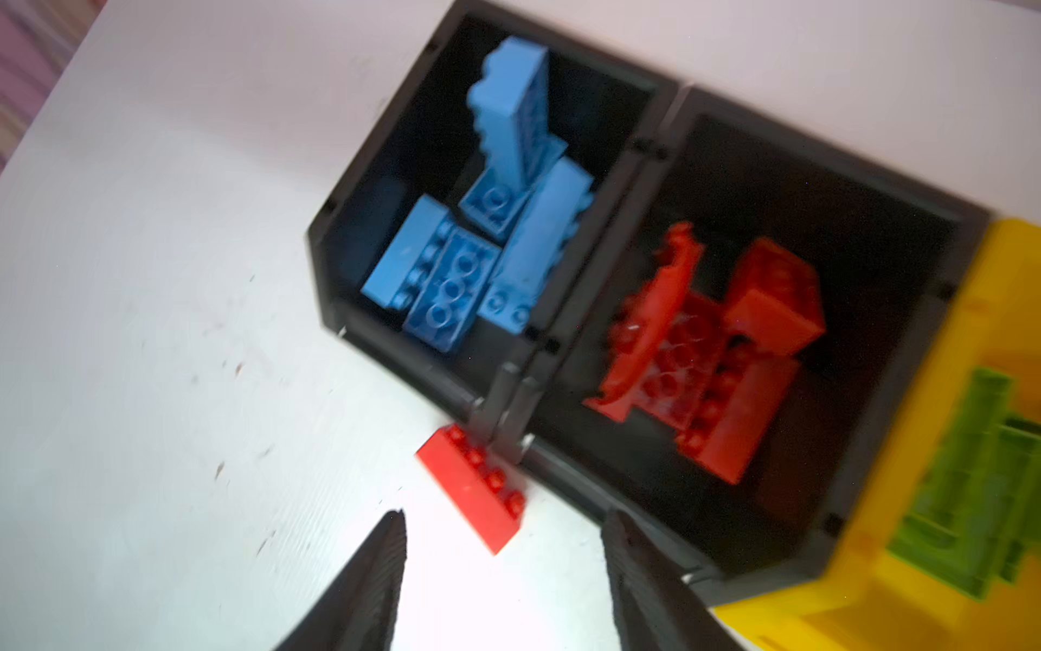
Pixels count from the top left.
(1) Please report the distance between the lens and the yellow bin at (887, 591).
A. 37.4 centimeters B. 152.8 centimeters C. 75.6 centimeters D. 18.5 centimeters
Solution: D
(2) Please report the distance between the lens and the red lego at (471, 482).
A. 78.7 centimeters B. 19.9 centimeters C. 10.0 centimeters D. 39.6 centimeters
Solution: B
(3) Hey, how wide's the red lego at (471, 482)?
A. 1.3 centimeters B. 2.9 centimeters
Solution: B
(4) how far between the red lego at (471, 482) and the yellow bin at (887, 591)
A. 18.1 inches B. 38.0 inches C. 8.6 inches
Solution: C
